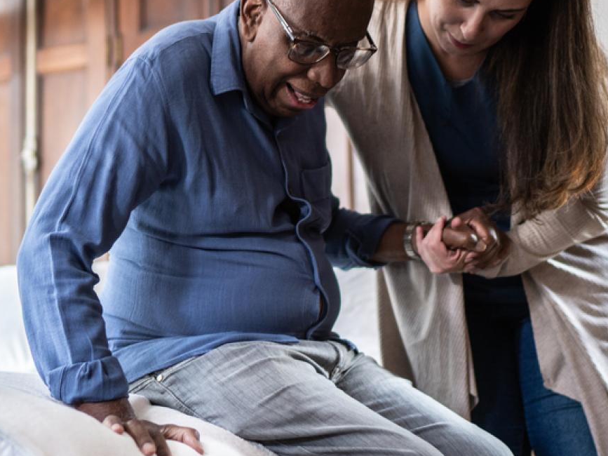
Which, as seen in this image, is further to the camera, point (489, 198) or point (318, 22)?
point (489, 198)

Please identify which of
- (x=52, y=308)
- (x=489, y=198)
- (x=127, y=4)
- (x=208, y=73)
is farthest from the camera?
(x=127, y=4)

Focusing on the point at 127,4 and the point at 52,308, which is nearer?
the point at 52,308

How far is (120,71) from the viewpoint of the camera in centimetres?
150

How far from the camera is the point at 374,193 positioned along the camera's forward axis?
78.3 inches

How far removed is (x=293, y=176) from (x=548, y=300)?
517 millimetres

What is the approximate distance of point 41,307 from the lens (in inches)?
51.2

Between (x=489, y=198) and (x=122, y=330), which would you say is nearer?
(x=122, y=330)

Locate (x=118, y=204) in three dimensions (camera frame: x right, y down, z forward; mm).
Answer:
(-229, -29, 1378)

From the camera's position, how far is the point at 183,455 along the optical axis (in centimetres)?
124

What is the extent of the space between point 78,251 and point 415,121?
73cm

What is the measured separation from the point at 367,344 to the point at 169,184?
116cm

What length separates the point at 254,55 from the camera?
1.53 m

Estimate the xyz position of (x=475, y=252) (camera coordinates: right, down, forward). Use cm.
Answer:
(26, 4, 176)

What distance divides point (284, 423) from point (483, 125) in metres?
0.76

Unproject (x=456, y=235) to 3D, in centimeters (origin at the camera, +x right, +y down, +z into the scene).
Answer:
(23, 1, 175)

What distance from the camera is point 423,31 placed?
1.88 m

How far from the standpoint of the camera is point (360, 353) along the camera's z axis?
1.70 m

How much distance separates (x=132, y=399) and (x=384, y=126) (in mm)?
687

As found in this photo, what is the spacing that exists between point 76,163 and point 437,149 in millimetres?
757

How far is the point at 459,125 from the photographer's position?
1.91 metres

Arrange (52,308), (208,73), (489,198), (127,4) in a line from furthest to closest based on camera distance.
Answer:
(127,4), (489,198), (208,73), (52,308)

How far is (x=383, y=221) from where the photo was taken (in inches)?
74.0
